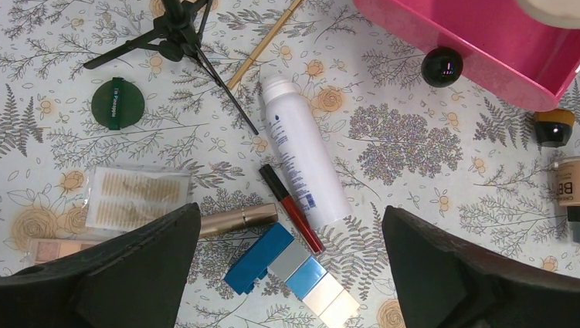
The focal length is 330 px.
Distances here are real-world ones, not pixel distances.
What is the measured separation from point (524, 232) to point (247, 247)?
0.30m

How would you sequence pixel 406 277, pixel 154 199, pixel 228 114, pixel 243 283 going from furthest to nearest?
pixel 228 114, pixel 154 199, pixel 243 283, pixel 406 277

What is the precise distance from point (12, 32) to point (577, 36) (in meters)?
0.52

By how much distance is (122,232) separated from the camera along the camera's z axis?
1.052 ft

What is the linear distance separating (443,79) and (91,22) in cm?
35.6

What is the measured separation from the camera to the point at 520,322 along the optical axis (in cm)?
5.9

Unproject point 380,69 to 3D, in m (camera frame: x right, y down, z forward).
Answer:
(0.102, -0.107, 0.377)

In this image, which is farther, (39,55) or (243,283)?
(39,55)

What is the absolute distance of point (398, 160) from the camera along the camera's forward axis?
36.0 cm

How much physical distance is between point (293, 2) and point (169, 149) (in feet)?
0.71

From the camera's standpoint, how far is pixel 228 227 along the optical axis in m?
0.32

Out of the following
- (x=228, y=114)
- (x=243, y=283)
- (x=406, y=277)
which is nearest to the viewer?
(x=406, y=277)

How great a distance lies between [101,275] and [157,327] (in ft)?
0.13

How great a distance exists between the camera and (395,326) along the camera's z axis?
32.9 centimetres

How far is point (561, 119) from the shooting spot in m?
0.36

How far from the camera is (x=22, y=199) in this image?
0.32m

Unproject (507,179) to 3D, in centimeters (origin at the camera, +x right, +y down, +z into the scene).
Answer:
(24.5, 1.7, 36.7)

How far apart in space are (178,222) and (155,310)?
32 millimetres

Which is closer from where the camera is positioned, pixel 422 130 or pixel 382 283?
pixel 382 283

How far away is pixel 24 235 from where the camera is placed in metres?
0.31

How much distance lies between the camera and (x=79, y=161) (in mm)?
331

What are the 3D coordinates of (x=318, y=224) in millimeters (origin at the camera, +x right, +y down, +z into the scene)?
(26, 56, 304)

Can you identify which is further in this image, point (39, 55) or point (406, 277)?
point (39, 55)
